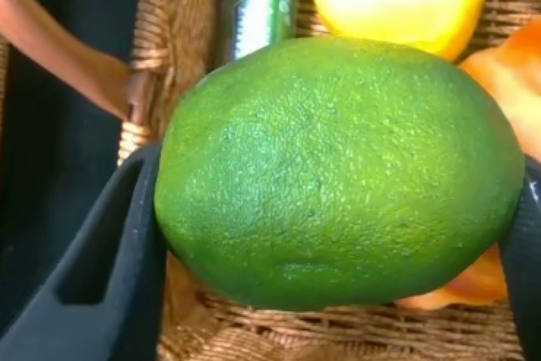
lens-to-green fruit distance = 8.6 cm
the green fruit aperture needed = 7.6 cm
